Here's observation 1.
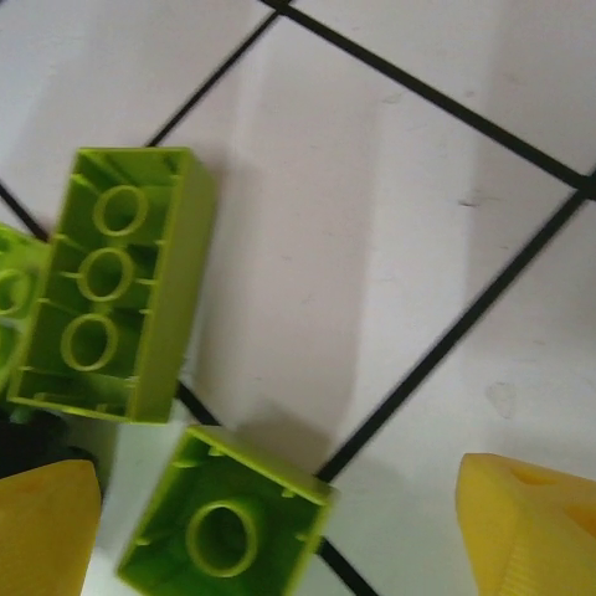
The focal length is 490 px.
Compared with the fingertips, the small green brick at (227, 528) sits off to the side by 1.0 centimetres to the left.
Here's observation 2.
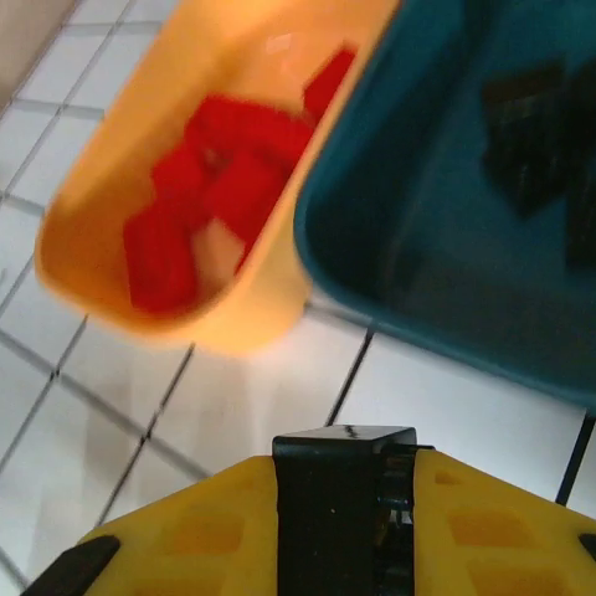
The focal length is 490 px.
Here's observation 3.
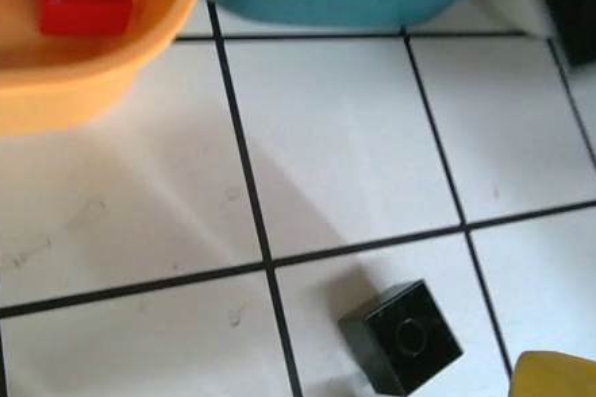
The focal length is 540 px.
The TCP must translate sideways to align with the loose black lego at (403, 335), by 5.8 centimetres to the right.
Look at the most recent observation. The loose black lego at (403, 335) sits 19.4 centimetres from the camera.
